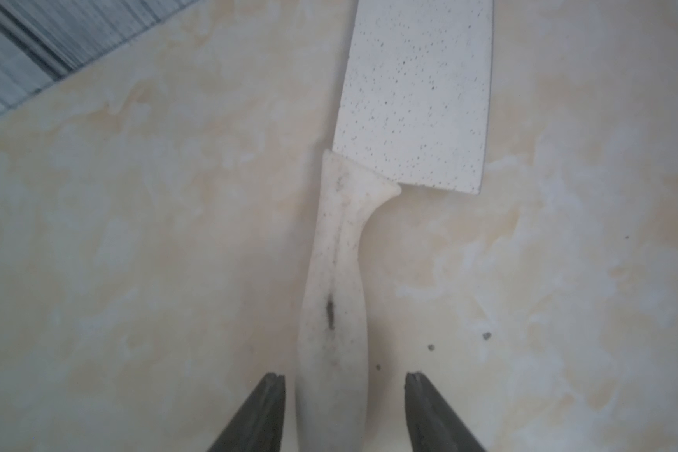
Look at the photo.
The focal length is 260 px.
> Say how far the tool tip is from the knife near (344,211).
5.5 centimetres
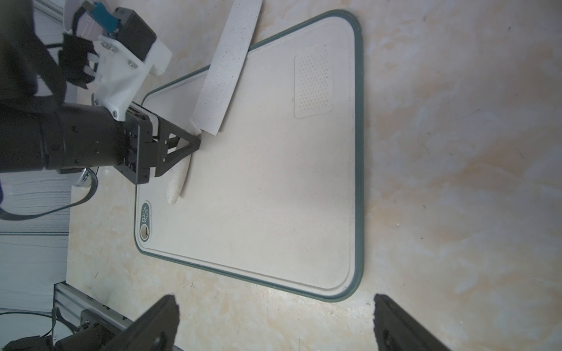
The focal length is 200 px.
> Say how far the tool tip is from the knife near (224,78).
27.5 centimetres
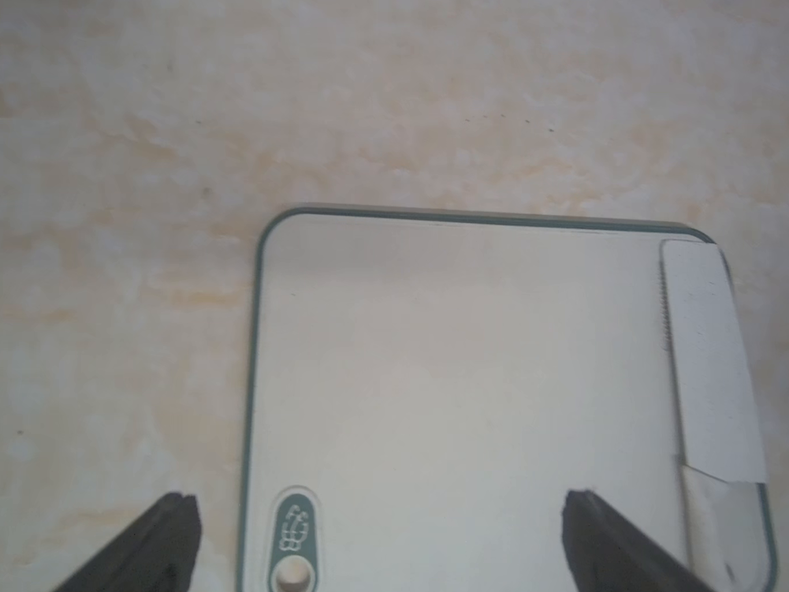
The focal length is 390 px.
> Say how far the tool tip is from the board near (460,396).
21.0 centimetres
